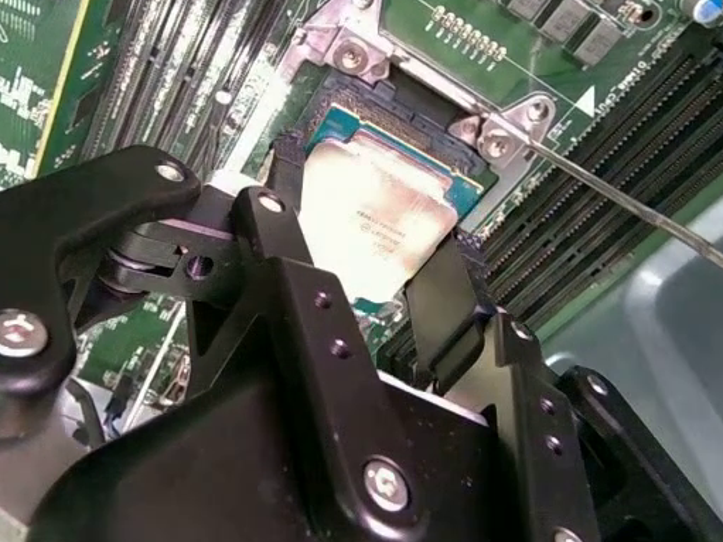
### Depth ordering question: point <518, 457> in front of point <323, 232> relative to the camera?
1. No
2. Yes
2

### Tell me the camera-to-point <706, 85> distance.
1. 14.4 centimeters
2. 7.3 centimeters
1

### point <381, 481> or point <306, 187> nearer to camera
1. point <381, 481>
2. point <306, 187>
1

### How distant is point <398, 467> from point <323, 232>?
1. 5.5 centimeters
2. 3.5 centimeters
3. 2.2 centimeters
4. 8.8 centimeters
4

